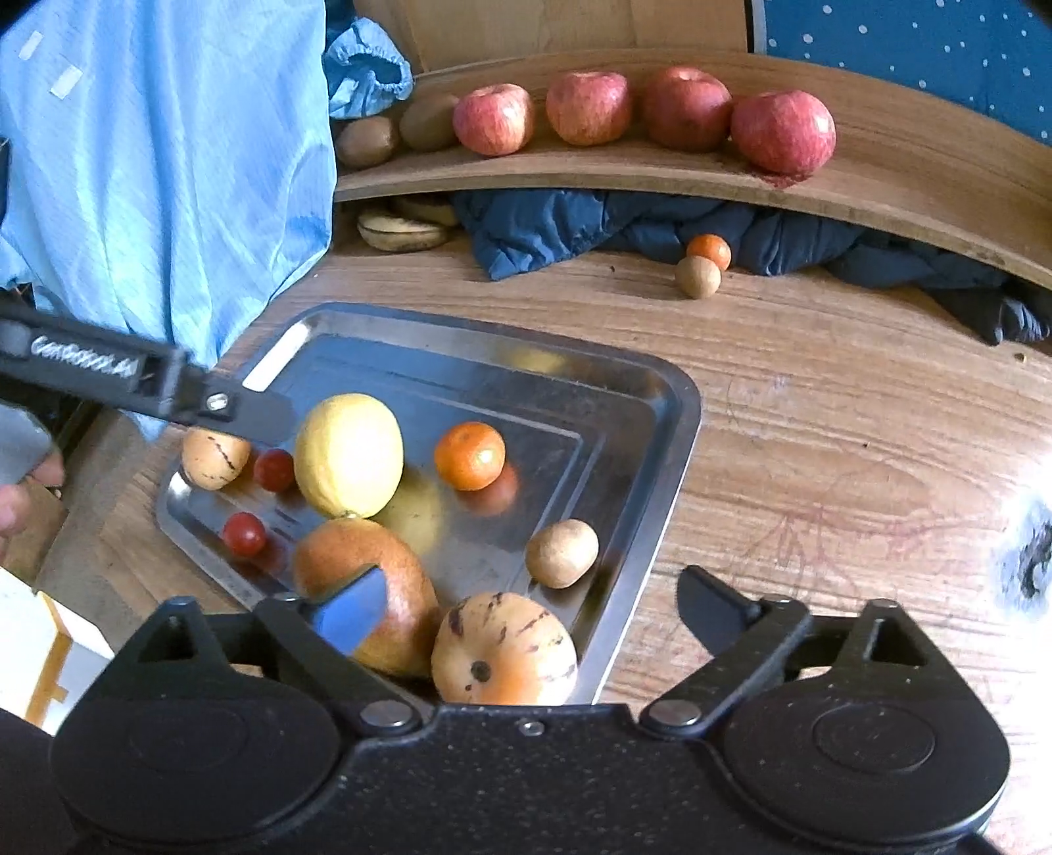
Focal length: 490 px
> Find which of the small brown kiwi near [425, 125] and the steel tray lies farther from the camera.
the small brown kiwi
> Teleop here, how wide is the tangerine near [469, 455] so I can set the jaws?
3.3 cm
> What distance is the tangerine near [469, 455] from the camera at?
22.3 cm
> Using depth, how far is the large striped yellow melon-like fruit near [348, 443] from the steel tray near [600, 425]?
12.3 cm
